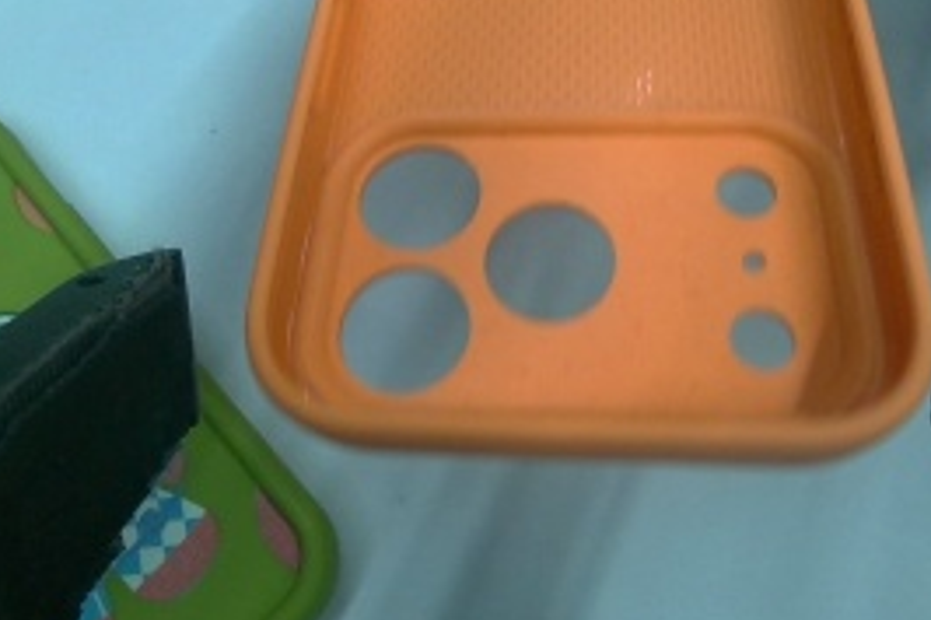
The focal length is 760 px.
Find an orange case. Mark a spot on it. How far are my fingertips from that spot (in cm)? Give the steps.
Where the fingertips would meet: at (561, 278), depth ~ 11.4 cm
Orange case: at (593, 26), depth ~ 11.7 cm
Forward = object depth - fingertip depth = 11.7 - 11.4 = 0.3 cm
Right of the fingertips ~ 0.5 cm
Down from the fingertips ~ -3.9 cm
Distance = sqrt(forward**2 + right**2 + down**2) = sqrt(0.3**2 + 0.5**2 + (-3.9)**2) = 3.9 cm
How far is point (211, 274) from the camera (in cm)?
18.3
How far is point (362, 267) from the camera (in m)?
0.101
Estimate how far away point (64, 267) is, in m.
0.171
